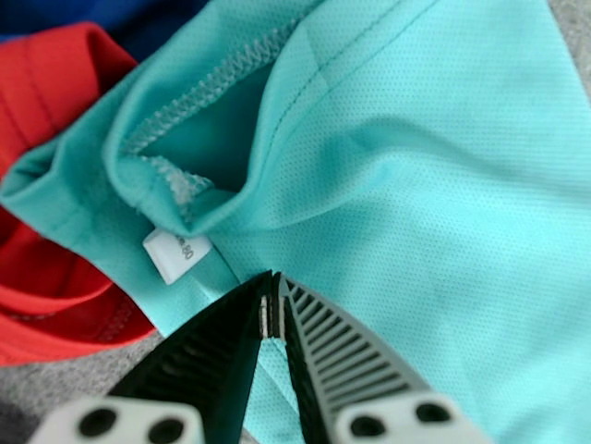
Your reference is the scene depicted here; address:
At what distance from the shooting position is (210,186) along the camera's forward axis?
4.25 inches

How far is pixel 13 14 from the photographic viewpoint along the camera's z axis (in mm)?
106

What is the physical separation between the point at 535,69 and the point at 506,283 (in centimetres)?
6.8

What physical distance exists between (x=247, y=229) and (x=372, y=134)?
0.149 ft

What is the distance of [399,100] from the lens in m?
0.120

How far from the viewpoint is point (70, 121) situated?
8.4cm

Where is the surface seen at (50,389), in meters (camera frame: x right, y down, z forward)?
(-0.077, 0.052, 0.131)

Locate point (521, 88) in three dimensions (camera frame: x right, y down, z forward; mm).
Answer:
(68, -41, 127)

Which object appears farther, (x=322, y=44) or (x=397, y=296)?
(x=397, y=296)

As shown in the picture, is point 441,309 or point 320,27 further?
point 441,309

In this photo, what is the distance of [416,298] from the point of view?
0.448 feet

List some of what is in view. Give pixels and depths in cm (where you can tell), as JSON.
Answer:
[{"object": "red shirt", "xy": [55, 83], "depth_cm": 7.8}, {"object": "little white label", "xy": [177, 252], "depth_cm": 10.6}, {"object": "blue shirt", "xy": [93, 14]}]

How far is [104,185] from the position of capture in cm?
9.1

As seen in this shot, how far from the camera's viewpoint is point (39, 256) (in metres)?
0.105

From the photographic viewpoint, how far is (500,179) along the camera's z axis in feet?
0.426

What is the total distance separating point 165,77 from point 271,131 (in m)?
0.029

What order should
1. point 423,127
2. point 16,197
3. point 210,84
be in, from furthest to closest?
1. point 423,127
2. point 210,84
3. point 16,197

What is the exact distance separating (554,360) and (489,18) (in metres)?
0.118
